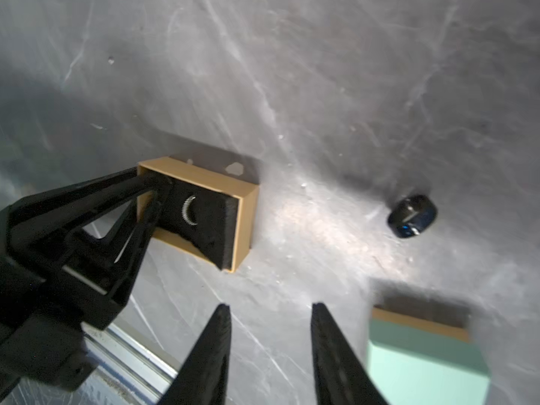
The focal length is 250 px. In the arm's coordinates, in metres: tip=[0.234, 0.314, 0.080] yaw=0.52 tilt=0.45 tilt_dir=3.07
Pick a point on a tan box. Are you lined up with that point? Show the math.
Tan box: pixel (243, 205)
Spot straight below the gripper: (306, 236)
Gap right in the picture ~ -0.034 m
Gap up in the picture ~ 0.022 m
Picture right, in the arm's axes = (cos(yaw), sin(yaw)) = (cos(0.52), sin(0.52)) = (0.868, 0.497)
Picture up, in the arm's axes = (-sin(yaw), cos(yaw)) = (-0.497, 0.868)
Move = gap right * picture right + gap up * picture up = -0.034 * (0.868, 0.497) + 0.022 * (-0.497, 0.868) = (-0.040, 0.002) m
Target = tip + move = (0.234, 0.314) + (-0.040, 0.002) = (0.194, 0.316) m
Distance to move = sqrt((-0.040)**2 + 0.002**2) = 0.040 m
Lined up (within 0.02 m)? 0.040 >= 0.02, so no
